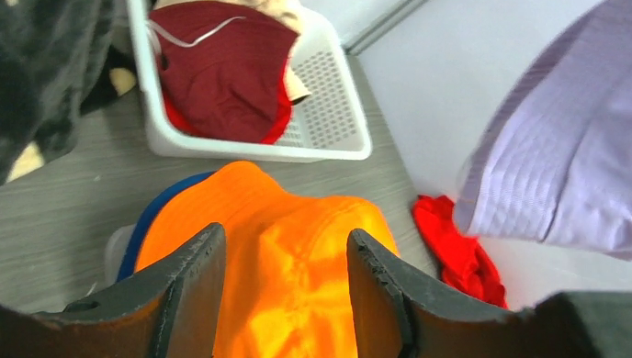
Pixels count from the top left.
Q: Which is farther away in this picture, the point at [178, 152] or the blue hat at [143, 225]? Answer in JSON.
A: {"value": "point at [178, 152]"}
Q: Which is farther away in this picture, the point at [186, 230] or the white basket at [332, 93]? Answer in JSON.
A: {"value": "white basket at [332, 93]"}
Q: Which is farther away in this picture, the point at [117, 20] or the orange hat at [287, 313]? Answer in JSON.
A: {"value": "point at [117, 20]"}
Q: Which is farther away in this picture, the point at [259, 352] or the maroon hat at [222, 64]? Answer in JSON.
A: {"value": "maroon hat at [222, 64]"}
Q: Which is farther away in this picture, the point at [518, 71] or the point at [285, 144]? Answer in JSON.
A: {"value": "point at [518, 71]"}
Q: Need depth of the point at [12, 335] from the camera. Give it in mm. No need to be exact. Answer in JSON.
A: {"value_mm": 37}
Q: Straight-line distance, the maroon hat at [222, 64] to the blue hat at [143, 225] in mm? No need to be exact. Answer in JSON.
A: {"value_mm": 308}
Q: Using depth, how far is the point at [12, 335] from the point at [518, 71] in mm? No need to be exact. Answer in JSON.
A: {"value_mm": 837}
